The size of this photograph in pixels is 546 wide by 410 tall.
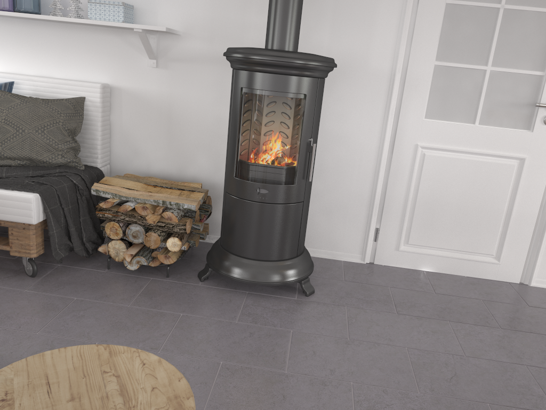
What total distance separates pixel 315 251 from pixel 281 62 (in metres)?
1.30

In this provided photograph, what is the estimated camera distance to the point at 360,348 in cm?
202

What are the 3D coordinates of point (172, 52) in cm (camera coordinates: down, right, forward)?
(-88, -58, 274)

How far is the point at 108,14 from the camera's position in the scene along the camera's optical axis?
2.53 metres

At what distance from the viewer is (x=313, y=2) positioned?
102 inches

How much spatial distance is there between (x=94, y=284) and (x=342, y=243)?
4.74ft

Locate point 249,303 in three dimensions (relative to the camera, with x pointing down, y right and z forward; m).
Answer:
(0.48, -0.12, 2.30)

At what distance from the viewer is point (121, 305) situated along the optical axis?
217cm

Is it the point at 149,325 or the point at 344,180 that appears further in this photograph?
the point at 344,180

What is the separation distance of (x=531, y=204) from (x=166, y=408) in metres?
2.54

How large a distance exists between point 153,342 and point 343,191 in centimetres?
145

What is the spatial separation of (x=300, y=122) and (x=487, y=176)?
124 centimetres

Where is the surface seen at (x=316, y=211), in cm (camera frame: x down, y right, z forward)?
(4, 27, 289)

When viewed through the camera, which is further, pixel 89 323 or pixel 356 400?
pixel 89 323

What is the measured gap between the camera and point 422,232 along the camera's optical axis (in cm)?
286

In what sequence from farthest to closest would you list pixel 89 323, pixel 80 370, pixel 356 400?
1. pixel 89 323
2. pixel 356 400
3. pixel 80 370

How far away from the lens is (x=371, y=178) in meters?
2.80

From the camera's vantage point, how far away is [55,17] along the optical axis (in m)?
2.49

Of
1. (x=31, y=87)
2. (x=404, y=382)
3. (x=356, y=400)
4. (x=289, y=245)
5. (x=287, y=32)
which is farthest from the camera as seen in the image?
(x=31, y=87)

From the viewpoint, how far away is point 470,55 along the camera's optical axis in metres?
2.58

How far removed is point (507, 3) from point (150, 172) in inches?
87.8

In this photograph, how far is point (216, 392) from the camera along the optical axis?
65.5 inches
